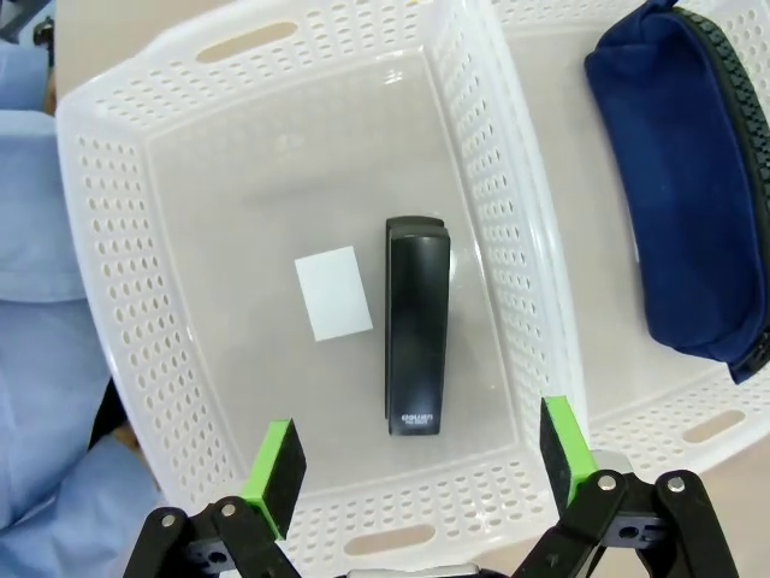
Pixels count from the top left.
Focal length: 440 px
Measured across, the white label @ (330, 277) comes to 35 mm.
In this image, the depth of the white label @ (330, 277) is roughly 251 mm.
